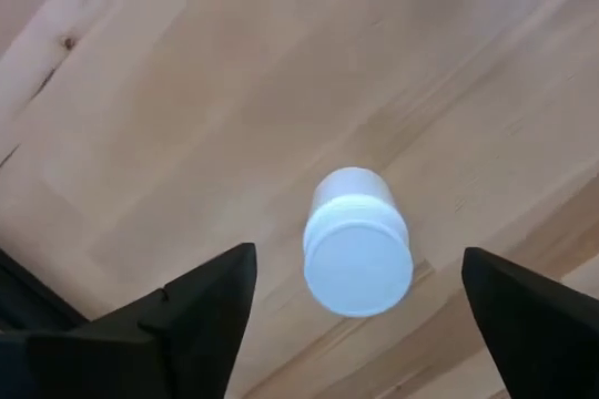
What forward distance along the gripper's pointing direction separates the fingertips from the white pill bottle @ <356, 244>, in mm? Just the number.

7

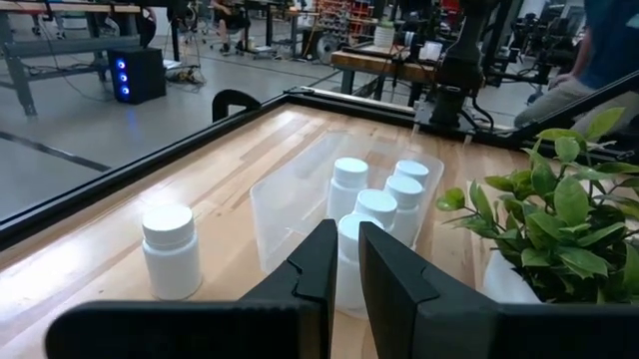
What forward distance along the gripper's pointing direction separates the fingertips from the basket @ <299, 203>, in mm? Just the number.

273

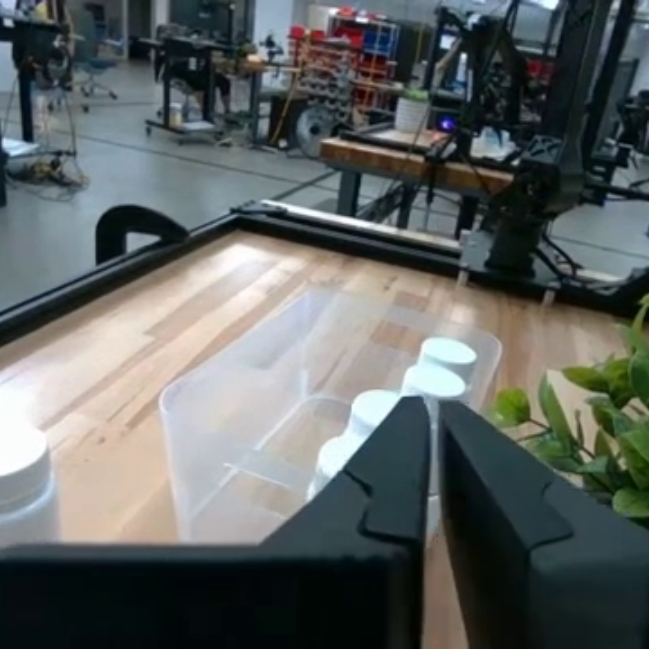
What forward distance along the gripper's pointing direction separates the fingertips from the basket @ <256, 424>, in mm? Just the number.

239

